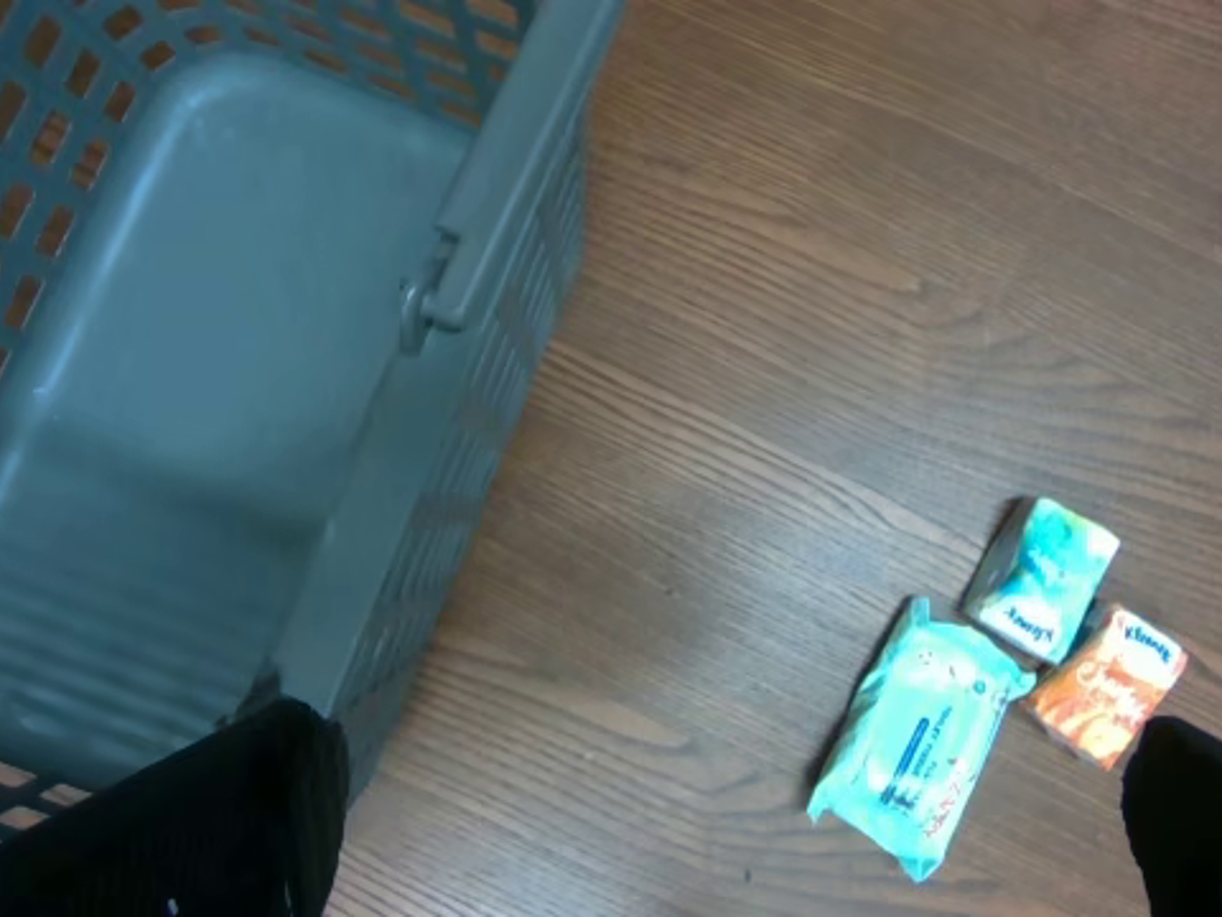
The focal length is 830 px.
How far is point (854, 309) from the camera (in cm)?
46.4
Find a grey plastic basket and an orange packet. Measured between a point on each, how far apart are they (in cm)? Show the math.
Grey plastic basket: at (248, 189), depth ≈ 42.3 cm
Orange packet: at (1101, 691), depth ≈ 42.4 cm
Gap across the image ≈ 51.0 cm
Depth gap = 42.4 - 42.3 = 0.1 cm
Straight-line distance = √(gap across the image² + depth gap²) = √(51.0² + 0.1²) = 51.0 cm
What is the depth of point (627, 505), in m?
0.45
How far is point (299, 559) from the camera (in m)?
0.41
